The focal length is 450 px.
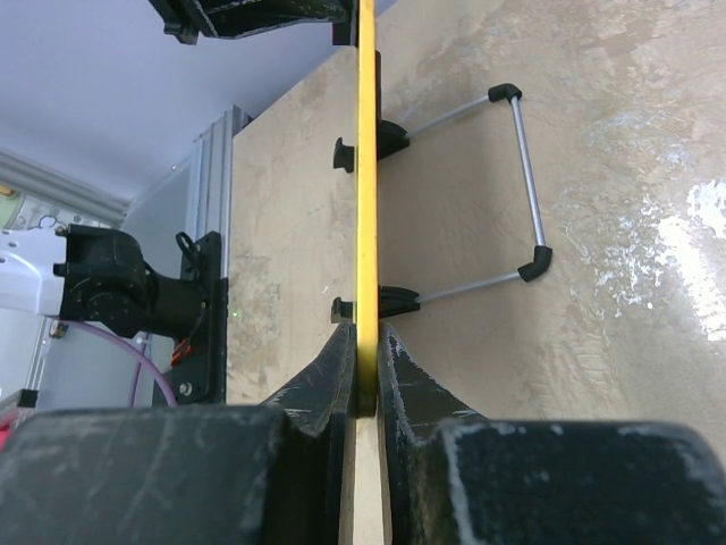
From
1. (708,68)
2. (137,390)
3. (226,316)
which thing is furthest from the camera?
(137,390)

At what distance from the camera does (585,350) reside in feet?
0.824

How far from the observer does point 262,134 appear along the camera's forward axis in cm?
55.3

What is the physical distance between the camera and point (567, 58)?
31.5 cm

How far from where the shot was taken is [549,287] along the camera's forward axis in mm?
274

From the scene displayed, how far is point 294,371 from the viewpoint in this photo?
39.2cm

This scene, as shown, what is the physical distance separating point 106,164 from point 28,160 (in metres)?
0.104

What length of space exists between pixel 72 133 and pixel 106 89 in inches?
4.09

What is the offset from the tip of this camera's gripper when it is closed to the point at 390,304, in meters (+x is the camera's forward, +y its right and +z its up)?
(0.176, 0.015, 0.000)

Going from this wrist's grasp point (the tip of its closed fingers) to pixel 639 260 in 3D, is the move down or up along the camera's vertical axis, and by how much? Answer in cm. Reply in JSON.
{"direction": "up", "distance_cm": 2.9}

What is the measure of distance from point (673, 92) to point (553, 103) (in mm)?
72

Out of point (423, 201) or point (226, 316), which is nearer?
point (423, 201)

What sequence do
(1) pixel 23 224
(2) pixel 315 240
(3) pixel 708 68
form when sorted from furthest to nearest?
(1) pixel 23 224, (2) pixel 315 240, (3) pixel 708 68

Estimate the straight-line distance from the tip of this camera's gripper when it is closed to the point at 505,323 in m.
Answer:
0.161

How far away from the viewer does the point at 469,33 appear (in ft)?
1.257

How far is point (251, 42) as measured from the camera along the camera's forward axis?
0.531 metres

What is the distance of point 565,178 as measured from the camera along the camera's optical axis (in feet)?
0.949

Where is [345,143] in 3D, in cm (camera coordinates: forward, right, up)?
(44.3, -2.7, 13.5)

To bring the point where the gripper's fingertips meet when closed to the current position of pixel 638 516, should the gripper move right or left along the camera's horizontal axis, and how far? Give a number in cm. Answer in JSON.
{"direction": "right", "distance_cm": 1.9}

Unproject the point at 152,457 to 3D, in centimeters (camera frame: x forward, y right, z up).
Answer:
(3.2, -1.6, -1.3)

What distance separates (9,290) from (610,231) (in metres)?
0.444

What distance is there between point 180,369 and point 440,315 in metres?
0.312

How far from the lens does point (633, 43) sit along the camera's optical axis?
288 mm

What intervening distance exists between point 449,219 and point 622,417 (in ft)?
0.570

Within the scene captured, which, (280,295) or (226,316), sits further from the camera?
(226,316)

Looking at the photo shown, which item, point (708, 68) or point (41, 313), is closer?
point (708, 68)

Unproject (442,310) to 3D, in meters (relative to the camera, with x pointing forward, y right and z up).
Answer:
(0.317, 0.050, -0.022)
